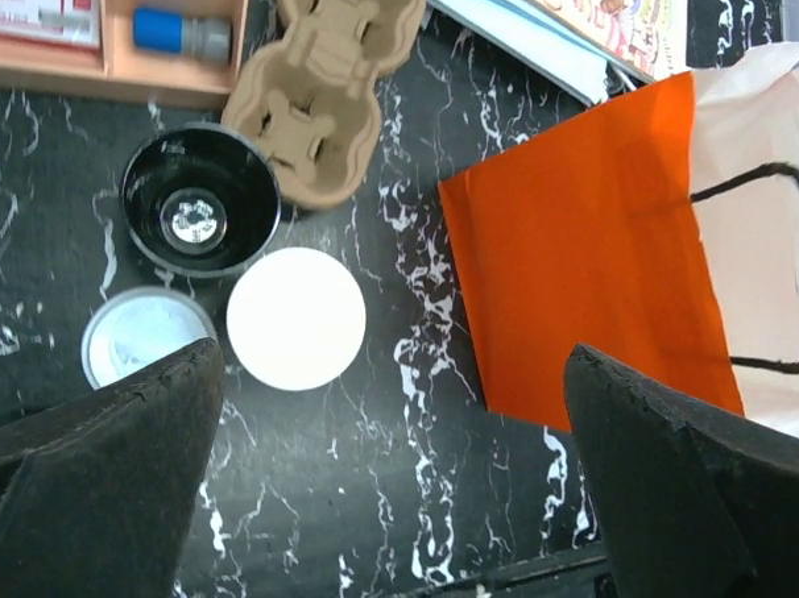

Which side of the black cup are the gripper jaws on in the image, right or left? Right
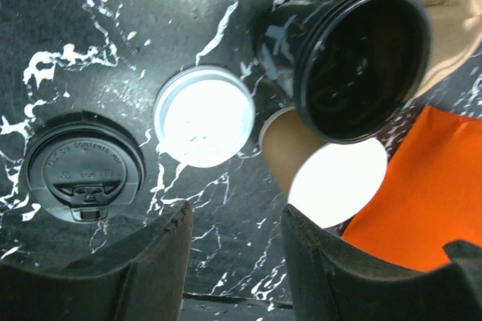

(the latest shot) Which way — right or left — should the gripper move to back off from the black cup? Left
